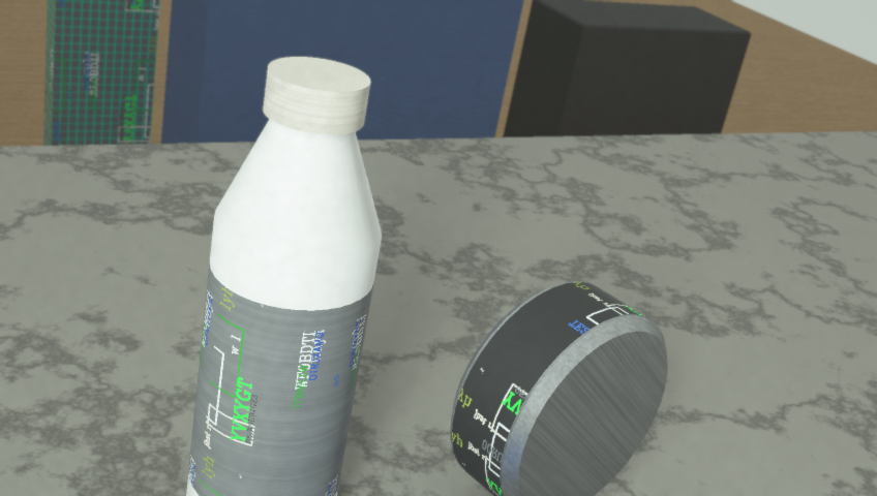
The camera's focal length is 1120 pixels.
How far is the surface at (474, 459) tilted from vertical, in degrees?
19
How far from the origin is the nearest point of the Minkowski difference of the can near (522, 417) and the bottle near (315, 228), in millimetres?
37
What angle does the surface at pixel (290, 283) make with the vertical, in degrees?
0
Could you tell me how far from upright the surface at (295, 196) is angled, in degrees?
22
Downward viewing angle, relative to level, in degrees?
25
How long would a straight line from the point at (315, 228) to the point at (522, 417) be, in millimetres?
101
